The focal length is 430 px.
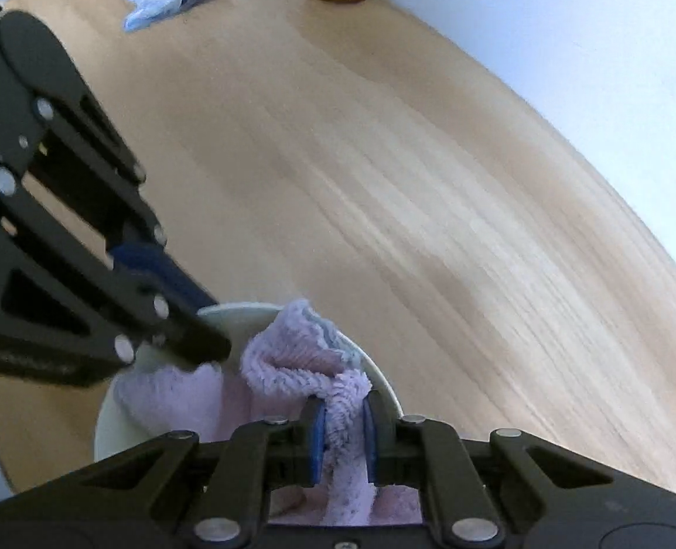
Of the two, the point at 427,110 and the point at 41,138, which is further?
the point at 427,110

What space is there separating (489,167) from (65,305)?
278mm

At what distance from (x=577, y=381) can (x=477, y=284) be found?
0.278ft

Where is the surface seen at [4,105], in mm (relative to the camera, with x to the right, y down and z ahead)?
(-81, -43, 78)

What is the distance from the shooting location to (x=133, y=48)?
0.998ft

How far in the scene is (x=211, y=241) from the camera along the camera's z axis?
0.23m

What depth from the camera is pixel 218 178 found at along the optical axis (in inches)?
9.91

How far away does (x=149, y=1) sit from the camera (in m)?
0.31

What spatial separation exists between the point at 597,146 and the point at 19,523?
0.40 meters

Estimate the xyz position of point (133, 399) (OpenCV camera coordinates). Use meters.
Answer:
(-0.069, 0.041, 0.132)

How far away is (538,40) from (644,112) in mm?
105

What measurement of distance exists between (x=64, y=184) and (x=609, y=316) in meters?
0.30

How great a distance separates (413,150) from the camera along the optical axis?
28.6 cm

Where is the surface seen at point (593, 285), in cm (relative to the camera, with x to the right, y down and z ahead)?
(17.0, 0.5, 25.9)

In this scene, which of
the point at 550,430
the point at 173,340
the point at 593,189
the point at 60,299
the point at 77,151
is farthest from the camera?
the point at 593,189

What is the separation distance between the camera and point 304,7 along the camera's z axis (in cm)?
36.0

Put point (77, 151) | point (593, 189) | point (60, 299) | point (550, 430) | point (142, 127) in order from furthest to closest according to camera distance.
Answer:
point (593, 189)
point (142, 127)
point (550, 430)
point (77, 151)
point (60, 299)

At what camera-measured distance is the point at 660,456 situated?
0.21 metres

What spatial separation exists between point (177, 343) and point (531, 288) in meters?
0.21

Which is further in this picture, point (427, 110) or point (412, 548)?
point (427, 110)

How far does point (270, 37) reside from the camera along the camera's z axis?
32.7 centimetres

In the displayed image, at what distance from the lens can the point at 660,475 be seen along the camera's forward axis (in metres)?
0.20

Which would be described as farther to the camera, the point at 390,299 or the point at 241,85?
the point at 241,85
